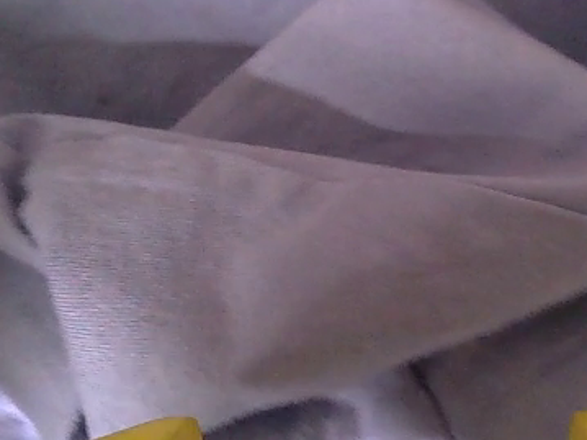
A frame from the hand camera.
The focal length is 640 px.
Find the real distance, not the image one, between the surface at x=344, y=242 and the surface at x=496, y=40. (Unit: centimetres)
4.7 centimetres

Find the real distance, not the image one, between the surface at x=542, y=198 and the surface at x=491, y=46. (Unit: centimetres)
3.1 centimetres

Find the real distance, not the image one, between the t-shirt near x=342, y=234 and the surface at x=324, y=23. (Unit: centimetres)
5.0 centimetres

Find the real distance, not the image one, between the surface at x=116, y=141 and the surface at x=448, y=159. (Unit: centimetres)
6.2 centimetres

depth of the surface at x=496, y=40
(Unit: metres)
0.111 metres

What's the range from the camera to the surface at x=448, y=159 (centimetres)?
11.9 centimetres

